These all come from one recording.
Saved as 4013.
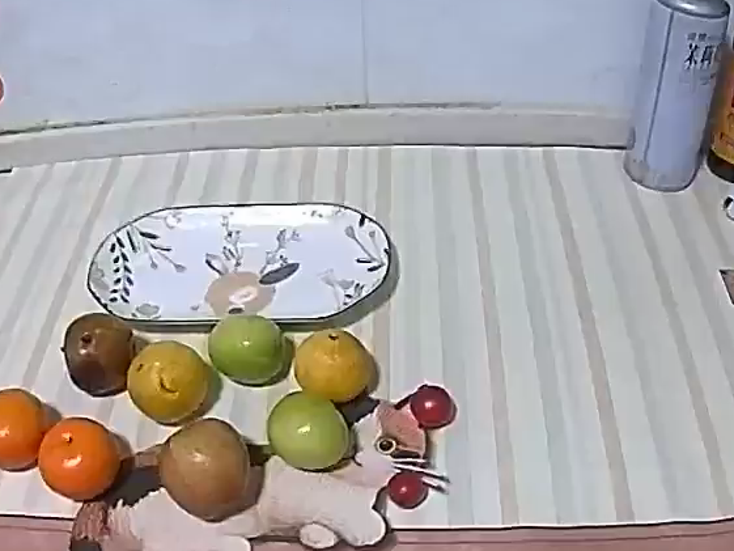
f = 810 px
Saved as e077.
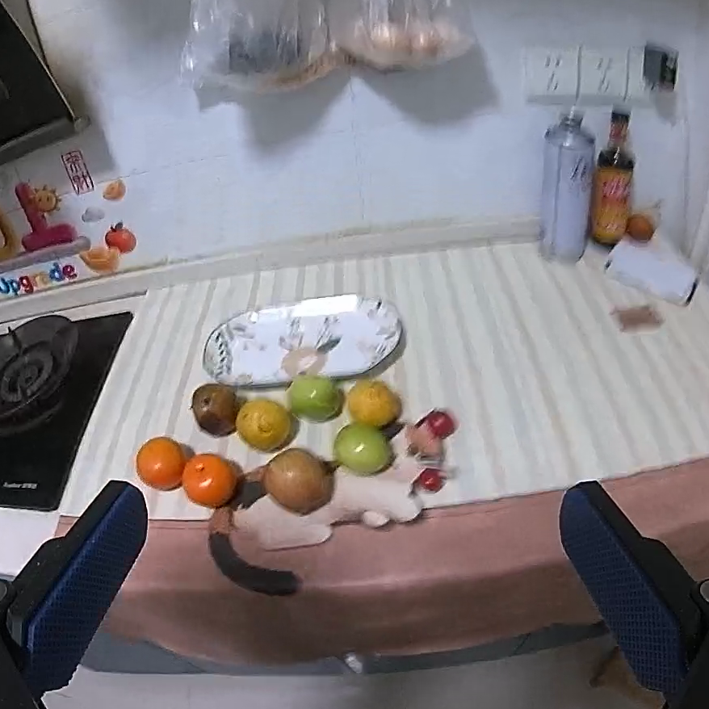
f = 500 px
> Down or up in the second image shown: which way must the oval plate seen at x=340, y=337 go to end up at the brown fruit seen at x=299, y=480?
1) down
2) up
1
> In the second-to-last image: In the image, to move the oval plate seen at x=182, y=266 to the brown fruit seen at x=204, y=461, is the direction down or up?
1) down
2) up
1
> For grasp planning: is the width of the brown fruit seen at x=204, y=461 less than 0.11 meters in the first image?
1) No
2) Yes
2
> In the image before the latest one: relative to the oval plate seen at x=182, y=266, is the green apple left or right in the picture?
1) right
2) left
1
